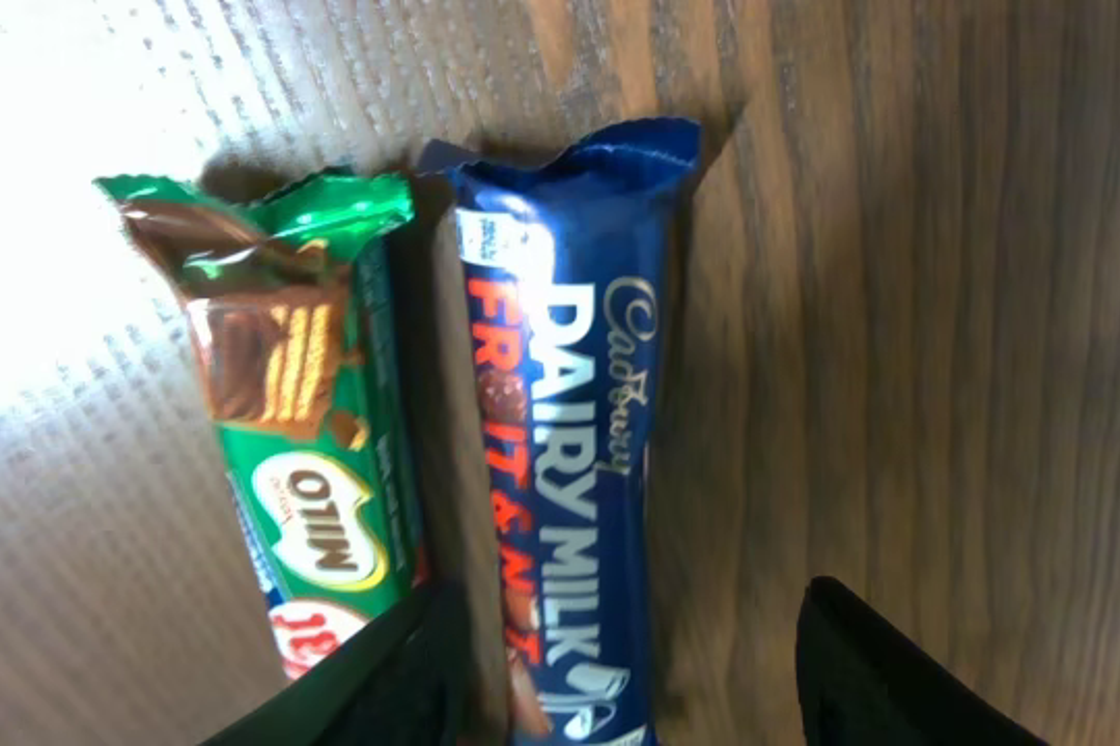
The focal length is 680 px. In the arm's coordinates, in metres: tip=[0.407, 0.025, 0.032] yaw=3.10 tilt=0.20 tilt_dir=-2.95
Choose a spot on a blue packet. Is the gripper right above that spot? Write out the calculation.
Blue packet: at (565, 224)
Where the gripper would land: (597, 525)
Gap right in the picture ≈ -0.004 m
Gap up in the picture ≈ 0.051 m
Picture right, in the arm's axes = (cos(yaw), sin(yaw)) = (cos(3.10), sin(3.10)) = (-0.999, 0.042)
Picture up, in the arm's axes = (-sin(yaw), cos(yaw)) = (-0.042, -0.999)
Move = gap right * picture right + gap up * picture up = -0.004 * (-0.999, 0.042) + 0.051 * (-0.042, -0.999) = (0.002, -0.051) m
Target = tip + move = (0.407, 0.025) + (0.002, -0.051) = (0.409, -0.026) m
Length of the move = sqrt(0.002^2 + (-0.051)^2) = 0.051 m
Lined up (within 0.02 m)? 0.051 >= 0.02, so no
